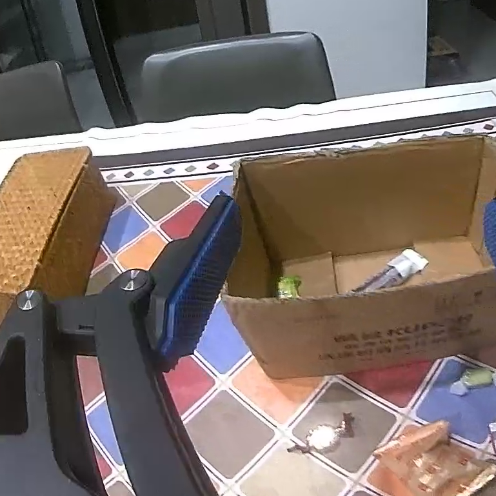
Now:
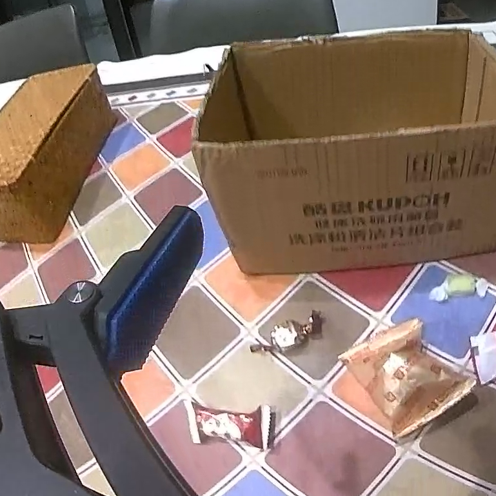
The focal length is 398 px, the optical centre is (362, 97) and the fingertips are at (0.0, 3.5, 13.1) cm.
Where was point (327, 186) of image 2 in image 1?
[359, 323]
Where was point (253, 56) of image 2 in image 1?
[264, 171]
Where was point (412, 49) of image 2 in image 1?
[425, 159]
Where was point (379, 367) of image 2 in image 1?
[412, 464]
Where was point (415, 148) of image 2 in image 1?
[444, 291]
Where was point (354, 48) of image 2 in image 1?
[367, 161]
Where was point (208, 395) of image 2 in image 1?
[252, 492]
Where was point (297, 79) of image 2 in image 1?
[309, 189]
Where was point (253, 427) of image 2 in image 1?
out of view
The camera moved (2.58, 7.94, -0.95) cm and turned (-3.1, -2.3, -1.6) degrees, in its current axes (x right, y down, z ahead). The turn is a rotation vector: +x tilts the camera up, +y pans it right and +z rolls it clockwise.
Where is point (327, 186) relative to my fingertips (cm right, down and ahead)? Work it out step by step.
In image 1: (359, 323)
Lens distortion: too large to triangulate
Depth ~ 24.7 cm
Right of the camera ~ -2.2 cm
Down from the camera ~ 5.7 cm
From the fingertips = (right, down, depth) - fingertips = (-2.2, 5.7, 24.7) - (0.0, 3.5, 13.1) = (-2.2, 2.2, 11.6) cm
Between the fingers? no
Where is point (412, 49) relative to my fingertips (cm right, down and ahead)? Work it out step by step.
In image 1: (425, 159)
Lens distortion: small
Corrected for the turn = (425, 159) rotated by (3.1, 2.3, 1.6) degrees = (440, 139)
Disparity in y = 139 - 49 = 90 px
Pixels from centre = 139 - 97 = 42 px
Depth = (focal length * move down - pixels from centre * move ahead) / disparity = (398 * 7.94 - 42 * (-0.95)) / 90 = (3160.12 - (-39.9)) / 90 = 3200.02 / 90 = 35.6 cm
Right of the camera = (x - centre x) * depth / focal length = (412 - 362) * 35.6 / 398 = 4.5 cm
Down from the camera = (y - centre y) * depth / focal length = (49 - 97) * 35.6 / 398 = -4.3 cm
From the fingertips = (right, down, depth) - fingertips = (4.5, -4.3, 35.6) - (0.0, 3.5, 13.1) = (4.5, -7.8, 22.5) cm
Between the fingers? no
